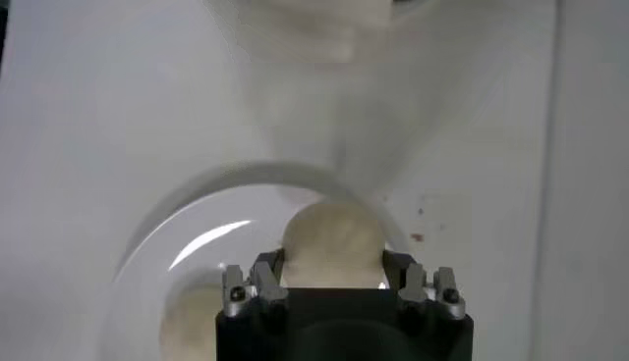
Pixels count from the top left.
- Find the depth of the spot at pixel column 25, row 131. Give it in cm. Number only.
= 31.6
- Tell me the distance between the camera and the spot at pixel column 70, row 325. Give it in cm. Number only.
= 31.4
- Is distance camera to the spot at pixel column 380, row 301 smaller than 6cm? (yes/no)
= No
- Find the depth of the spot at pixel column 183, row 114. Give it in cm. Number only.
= 33.3
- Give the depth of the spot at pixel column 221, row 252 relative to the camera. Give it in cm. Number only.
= 32.7
